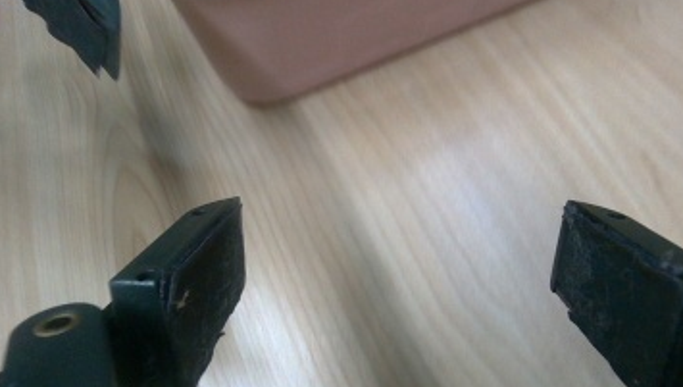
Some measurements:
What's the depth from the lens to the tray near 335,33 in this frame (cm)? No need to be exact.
About 19 cm.
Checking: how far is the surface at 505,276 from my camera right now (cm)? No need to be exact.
Close to 17 cm.
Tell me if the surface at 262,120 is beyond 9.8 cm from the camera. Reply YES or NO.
YES
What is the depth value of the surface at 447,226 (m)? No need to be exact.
Looks like 0.18 m.
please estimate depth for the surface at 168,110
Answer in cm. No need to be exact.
Maybe 23 cm.
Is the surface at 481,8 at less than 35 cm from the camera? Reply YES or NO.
YES
